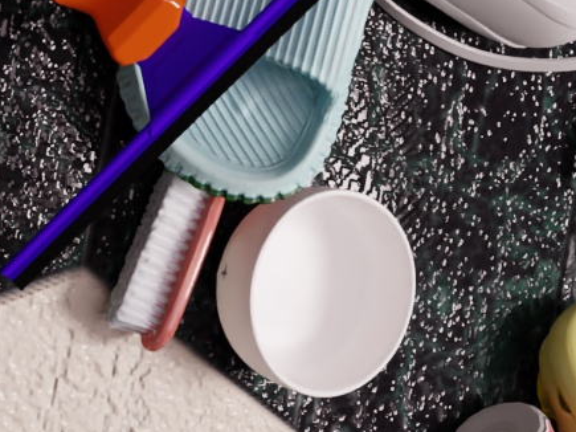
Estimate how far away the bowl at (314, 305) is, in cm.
61.6
